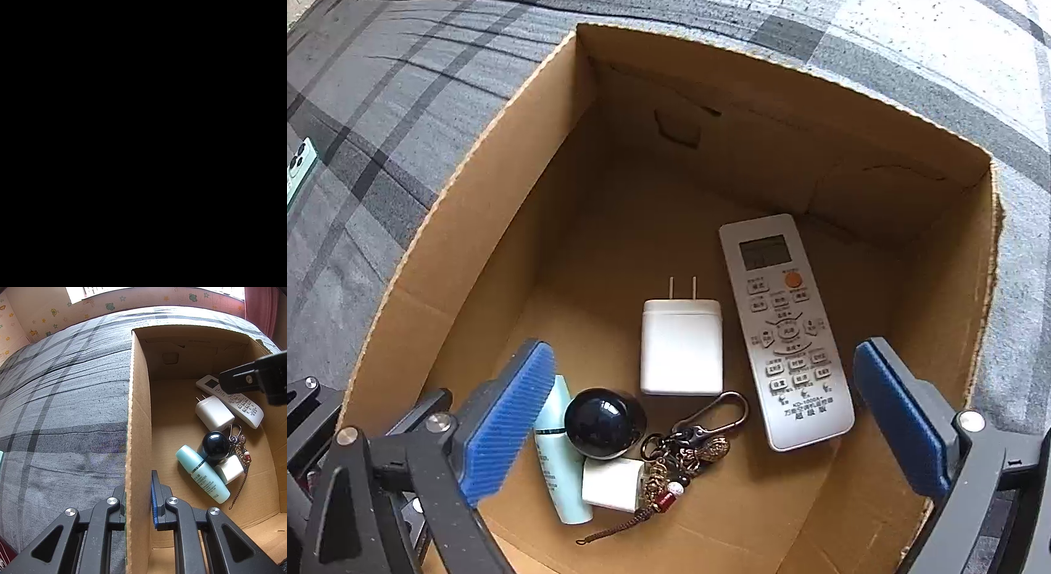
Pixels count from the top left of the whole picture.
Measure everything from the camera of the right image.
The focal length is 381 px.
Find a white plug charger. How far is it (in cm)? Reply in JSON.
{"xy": [681, 349], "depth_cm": 18.4}
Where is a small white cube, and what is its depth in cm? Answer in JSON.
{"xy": [612, 485], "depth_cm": 15.6}
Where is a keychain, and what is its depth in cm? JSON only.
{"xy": [696, 447], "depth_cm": 17.9}
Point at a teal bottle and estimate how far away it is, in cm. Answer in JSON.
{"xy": [557, 461], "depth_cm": 16.1}
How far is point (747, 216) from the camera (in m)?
0.241
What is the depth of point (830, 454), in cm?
18.2
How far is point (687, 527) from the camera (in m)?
0.167
